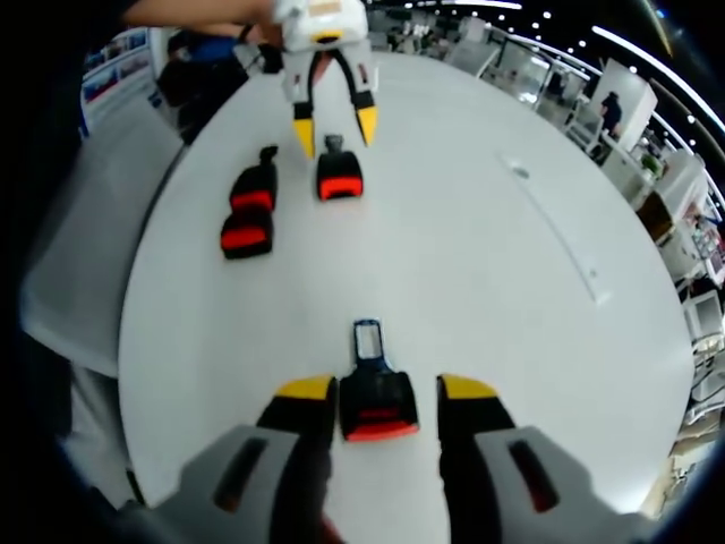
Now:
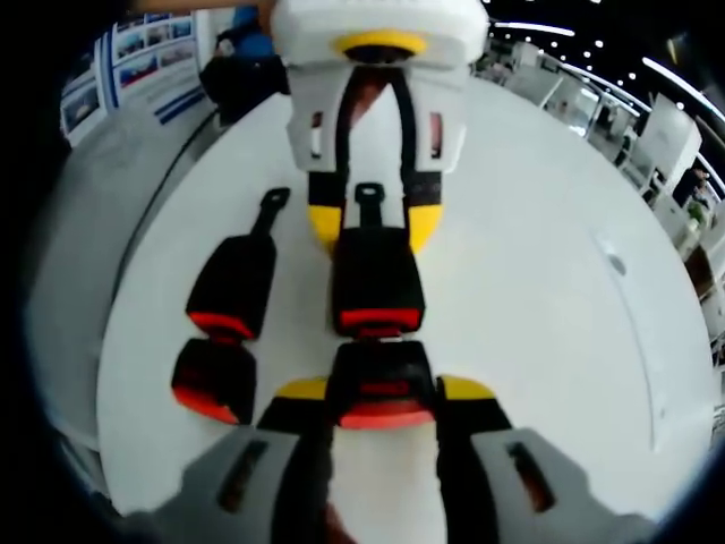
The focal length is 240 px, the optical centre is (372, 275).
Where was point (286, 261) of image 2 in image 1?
[284, 182]
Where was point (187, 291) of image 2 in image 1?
[214, 208]
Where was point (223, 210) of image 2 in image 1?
[229, 163]
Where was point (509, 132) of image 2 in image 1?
[437, 97]
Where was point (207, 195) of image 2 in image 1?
[212, 159]
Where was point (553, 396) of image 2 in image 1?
[469, 231]
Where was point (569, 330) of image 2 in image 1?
[476, 200]
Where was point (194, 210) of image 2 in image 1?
[204, 168]
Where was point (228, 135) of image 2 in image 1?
[211, 123]
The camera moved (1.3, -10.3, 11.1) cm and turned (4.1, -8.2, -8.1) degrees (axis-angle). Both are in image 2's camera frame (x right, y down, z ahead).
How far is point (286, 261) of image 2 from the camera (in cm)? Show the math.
Same point in image 1: (284, 182)
Lens distortion: too large to triangulate
Depth ≈ 18.2 cm
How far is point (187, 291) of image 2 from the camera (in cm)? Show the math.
Same point in image 1: (214, 208)
Lens distortion: too large to triangulate
Depth ≈ 16.1 cm
